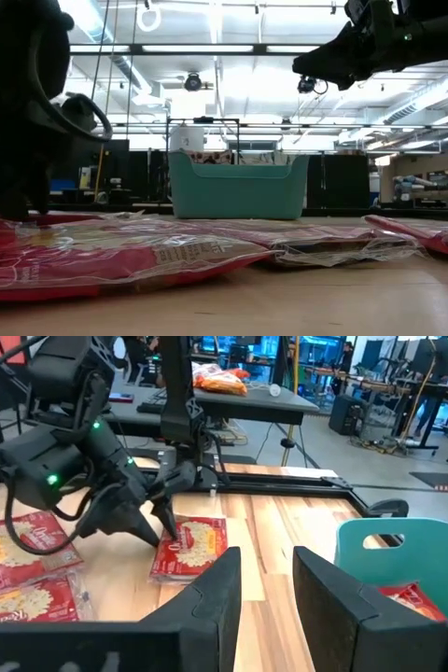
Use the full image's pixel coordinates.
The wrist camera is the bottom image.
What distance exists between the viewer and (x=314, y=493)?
664 millimetres

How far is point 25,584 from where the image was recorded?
14.40 inches

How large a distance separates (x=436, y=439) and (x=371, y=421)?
98.6 centimetres

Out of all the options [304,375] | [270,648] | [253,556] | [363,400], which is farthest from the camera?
[304,375]

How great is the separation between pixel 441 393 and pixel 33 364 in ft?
15.065

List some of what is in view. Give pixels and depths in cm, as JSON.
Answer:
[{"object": "bag", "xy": [190, 546], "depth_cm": 44.7}]

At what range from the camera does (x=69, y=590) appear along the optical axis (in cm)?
36.3

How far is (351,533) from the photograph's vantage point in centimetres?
34.2

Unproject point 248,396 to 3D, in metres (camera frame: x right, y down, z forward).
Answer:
(0.078, -0.333, 0.929)

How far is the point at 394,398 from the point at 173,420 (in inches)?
187.33

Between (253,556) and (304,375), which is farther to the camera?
(304,375)

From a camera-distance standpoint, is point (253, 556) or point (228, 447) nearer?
point (253, 556)

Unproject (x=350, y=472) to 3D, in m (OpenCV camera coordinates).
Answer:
(1.324, -0.326, 3.075)

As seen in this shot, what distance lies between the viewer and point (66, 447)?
1.120ft

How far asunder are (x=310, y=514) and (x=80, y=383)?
446mm

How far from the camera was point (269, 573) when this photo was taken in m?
0.431

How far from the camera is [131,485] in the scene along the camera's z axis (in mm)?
360

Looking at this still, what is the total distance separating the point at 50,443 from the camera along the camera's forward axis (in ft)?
1.077
